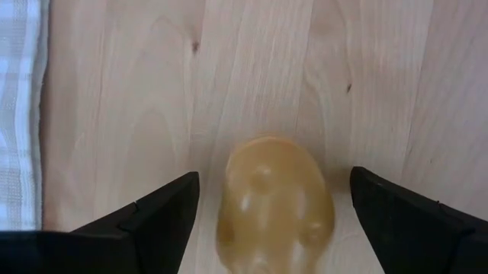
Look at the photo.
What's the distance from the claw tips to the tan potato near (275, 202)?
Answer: I'd put it at 1.7 cm.
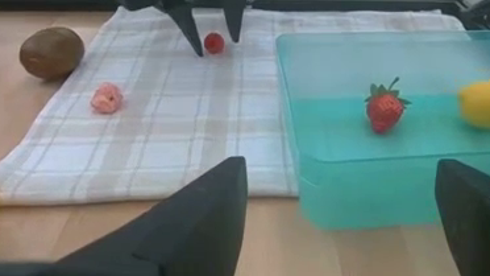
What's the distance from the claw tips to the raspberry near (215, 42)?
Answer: I'd put it at 42.0 cm.
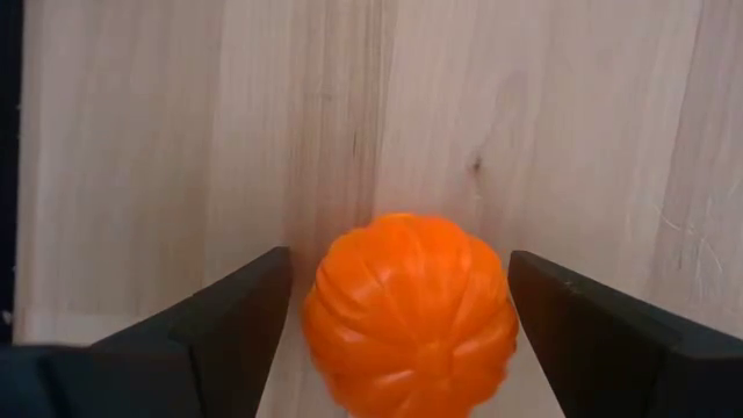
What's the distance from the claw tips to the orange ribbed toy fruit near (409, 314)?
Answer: I'd put it at 3.4 cm.
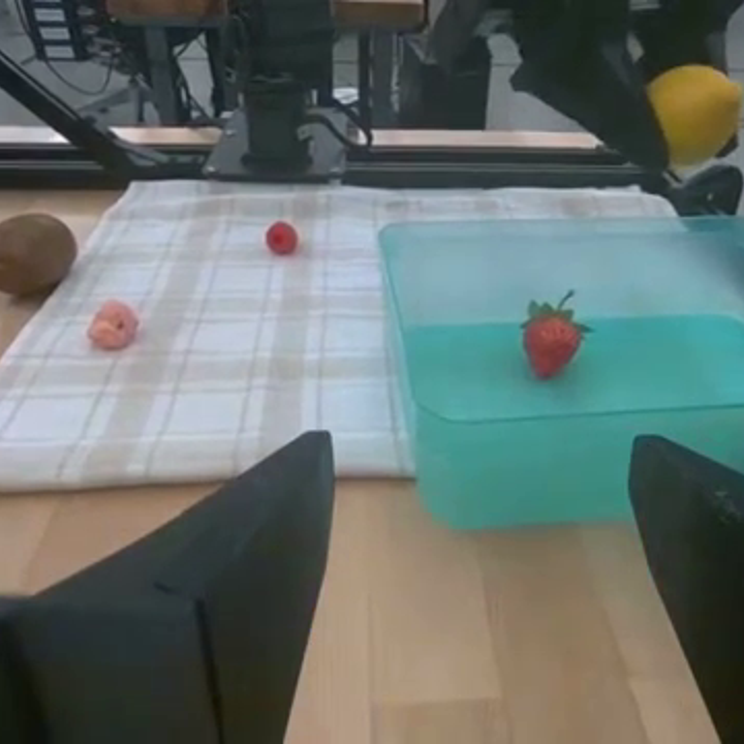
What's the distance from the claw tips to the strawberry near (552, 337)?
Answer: I'd put it at 27.9 cm.
